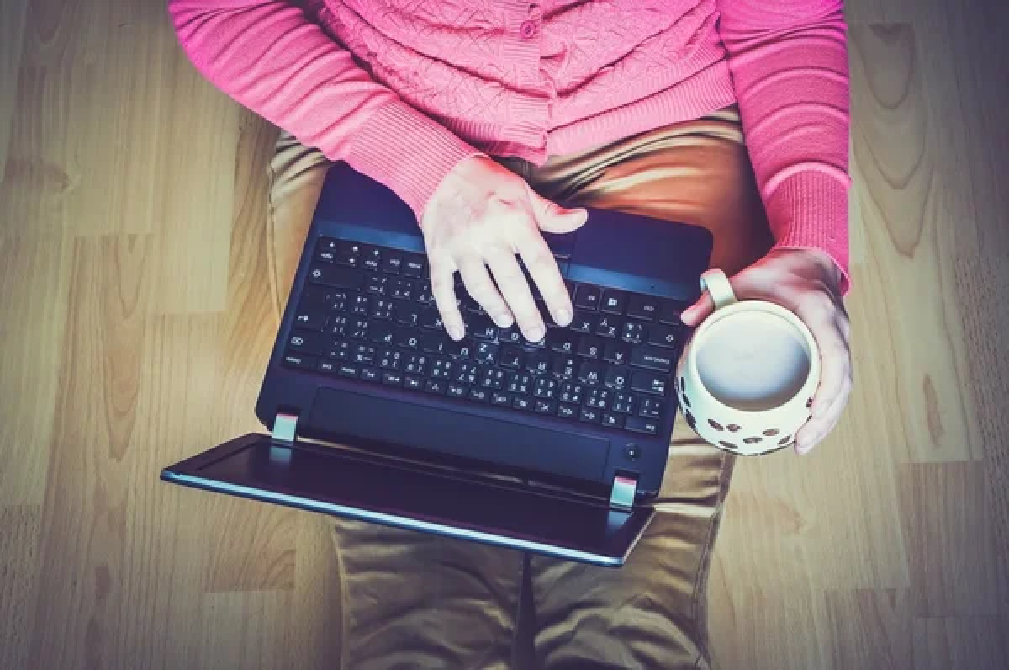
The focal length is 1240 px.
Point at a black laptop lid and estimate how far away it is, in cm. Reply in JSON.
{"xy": [414, 499], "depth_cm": 78.1}
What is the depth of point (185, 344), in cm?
109.9
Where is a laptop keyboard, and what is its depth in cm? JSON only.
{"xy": [491, 359], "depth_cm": 82.7}
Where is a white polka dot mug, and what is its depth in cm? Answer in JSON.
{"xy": [747, 372], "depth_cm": 73.7}
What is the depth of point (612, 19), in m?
0.833
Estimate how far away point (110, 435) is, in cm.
108.0
